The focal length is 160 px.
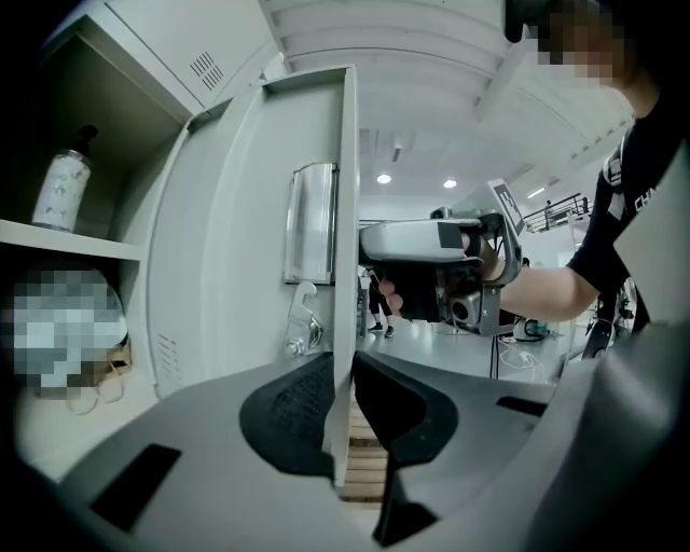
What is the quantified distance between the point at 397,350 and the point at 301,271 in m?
2.410

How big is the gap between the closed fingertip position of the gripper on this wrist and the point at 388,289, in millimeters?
60

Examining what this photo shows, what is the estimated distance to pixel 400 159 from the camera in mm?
4238

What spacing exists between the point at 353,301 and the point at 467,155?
17.948 ft

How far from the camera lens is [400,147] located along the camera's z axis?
3.800 m

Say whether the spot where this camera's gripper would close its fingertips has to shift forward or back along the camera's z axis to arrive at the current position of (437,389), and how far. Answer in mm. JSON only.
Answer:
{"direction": "back", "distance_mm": 57}

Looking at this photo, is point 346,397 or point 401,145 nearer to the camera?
point 346,397

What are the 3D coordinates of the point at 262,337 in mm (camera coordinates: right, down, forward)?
(-68, 53, 120)

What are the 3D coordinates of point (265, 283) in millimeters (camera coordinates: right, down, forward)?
(-64, 8, 124)

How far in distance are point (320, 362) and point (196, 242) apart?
159mm

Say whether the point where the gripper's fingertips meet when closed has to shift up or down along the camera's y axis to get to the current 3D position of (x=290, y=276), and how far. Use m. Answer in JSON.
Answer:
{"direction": "up", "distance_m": 0.051}

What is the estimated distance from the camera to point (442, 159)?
3.650 meters

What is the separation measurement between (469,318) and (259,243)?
0.640 feet

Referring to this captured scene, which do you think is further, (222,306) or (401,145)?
(401,145)

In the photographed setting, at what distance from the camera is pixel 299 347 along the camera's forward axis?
0.110 meters

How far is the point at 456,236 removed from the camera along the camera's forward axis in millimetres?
99

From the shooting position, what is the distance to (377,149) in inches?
163.05

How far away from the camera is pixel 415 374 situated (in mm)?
69

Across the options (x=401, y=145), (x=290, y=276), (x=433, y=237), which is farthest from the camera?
(x=401, y=145)

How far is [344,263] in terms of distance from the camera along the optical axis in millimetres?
107

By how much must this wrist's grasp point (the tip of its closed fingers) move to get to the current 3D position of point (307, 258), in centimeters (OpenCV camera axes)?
(-3.6, -6.5, 0.9)

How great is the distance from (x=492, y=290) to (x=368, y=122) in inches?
195.76

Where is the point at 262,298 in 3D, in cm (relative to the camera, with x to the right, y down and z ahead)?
(-6.7, 2.0, 12.3)

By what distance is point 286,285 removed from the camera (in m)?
0.122

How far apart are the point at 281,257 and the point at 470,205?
182mm

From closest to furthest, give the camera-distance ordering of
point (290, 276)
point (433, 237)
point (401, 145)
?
point (433, 237)
point (290, 276)
point (401, 145)

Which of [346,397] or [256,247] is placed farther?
[256,247]
